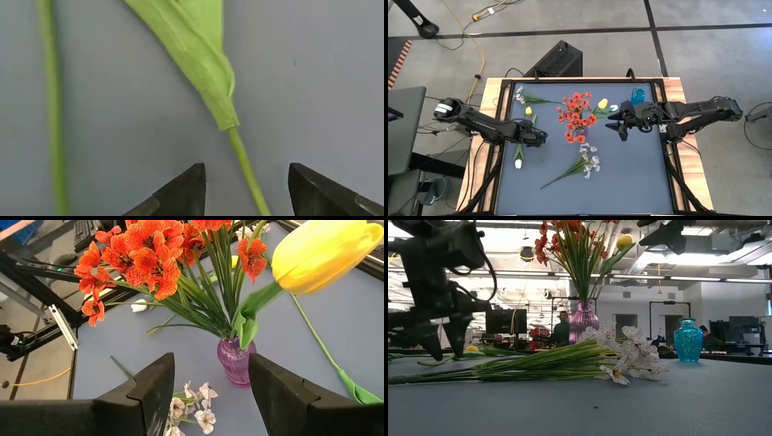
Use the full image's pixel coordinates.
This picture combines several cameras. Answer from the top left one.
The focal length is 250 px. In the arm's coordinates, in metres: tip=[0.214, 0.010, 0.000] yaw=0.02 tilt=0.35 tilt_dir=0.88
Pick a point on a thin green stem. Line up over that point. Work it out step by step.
Thin green stem: pixel (251, 183)
Where the gripper would land: (243, 172)
Offset right in the picture: about 0.005 m
Offset up in the picture: about -0.006 m
Picture right, in the arm's axes = (cos(yaw), sin(yaw)) = (cos(0.02), sin(0.02)) = (1.000, 0.020)
Picture up, in the arm's axes = (-sin(yaw), cos(yaw)) = (-0.020, 1.000)
Move = offset right * picture right + offset up * picture up = 0.005 * (1.000, 0.020) + (-0.006) * (-0.020, 1.000) = (0.005, -0.006) m
New position = tip + move = (0.214, 0.010) + (0.005, -0.006) = (0.219, 0.004) m
Distance to move = sqrt(0.005^2 + (-0.006)^2) = 0.008 m
Lined up before moving (within 0.02 m)? 0.008 < 0.02, so yes
